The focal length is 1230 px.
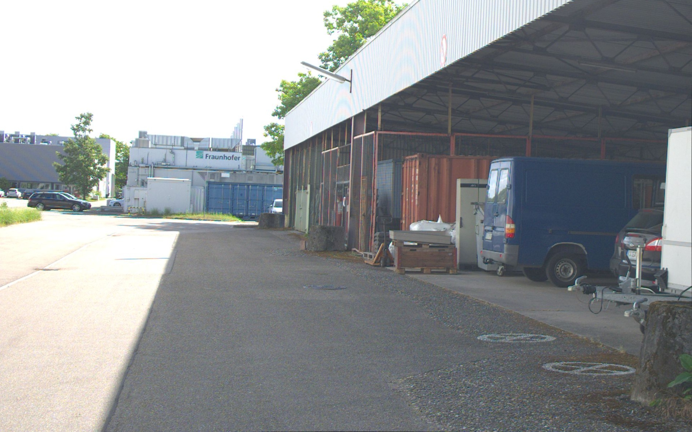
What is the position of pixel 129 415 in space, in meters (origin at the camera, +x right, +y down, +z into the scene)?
(-1.49, 1.42, 8.63)

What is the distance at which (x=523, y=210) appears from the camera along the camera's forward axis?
21633 mm

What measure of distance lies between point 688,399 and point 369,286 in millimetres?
12721

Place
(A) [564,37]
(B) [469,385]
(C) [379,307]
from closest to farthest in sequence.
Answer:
(B) [469,385], (C) [379,307], (A) [564,37]

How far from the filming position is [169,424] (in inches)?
324

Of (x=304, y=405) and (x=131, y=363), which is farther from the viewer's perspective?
(x=131, y=363)

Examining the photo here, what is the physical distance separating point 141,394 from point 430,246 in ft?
52.7

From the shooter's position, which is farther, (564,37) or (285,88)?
(285,88)

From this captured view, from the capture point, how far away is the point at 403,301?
722 inches

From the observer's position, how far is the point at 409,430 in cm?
819

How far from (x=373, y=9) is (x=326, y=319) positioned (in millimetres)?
56376

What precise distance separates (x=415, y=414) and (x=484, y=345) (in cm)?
446

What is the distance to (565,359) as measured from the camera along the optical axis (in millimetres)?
11931

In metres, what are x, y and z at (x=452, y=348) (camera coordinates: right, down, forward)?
(1.13, 1.41, 12.75)

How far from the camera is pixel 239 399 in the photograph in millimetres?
9420

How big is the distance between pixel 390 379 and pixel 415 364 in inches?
42.3

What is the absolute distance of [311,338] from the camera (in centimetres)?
1339

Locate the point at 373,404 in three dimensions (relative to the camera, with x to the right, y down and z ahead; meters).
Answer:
(0.22, 1.43, 9.18)

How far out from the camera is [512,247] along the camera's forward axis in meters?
21.9

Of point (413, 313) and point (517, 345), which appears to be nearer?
point (517, 345)

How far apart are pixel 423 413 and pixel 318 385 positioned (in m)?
1.48

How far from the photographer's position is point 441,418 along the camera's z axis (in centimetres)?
870

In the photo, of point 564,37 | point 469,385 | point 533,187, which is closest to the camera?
point 469,385
